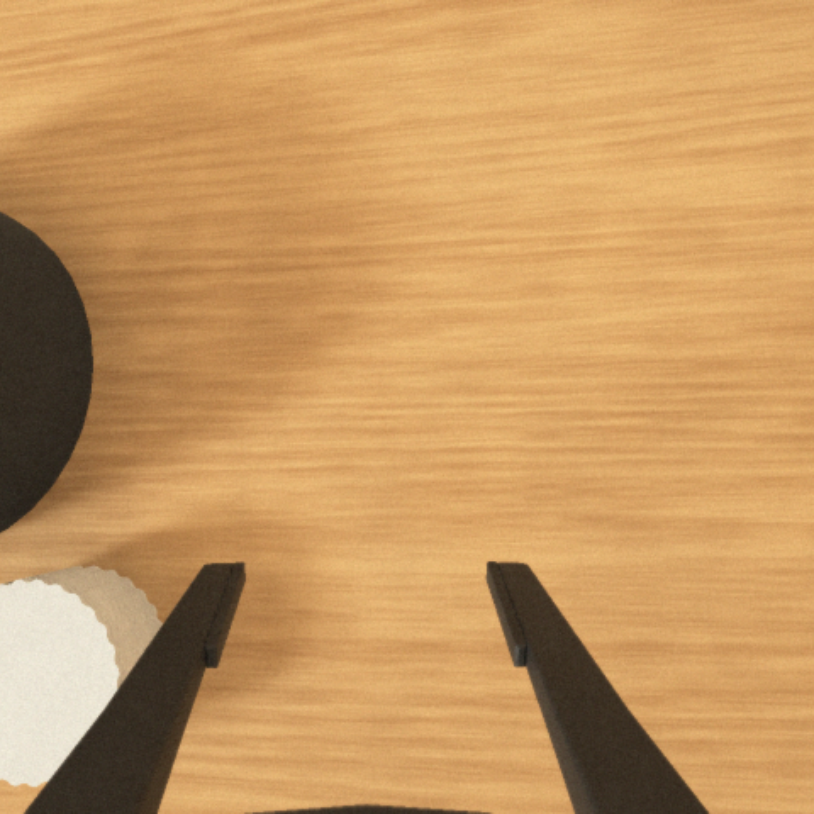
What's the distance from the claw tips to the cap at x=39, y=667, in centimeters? 8.7 cm
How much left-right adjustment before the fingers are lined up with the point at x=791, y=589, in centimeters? right by 9.8 cm
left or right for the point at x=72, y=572 left
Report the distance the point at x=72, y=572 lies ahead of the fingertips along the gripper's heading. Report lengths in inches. 1.5 in
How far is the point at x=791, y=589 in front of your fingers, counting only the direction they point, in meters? 0.020 m
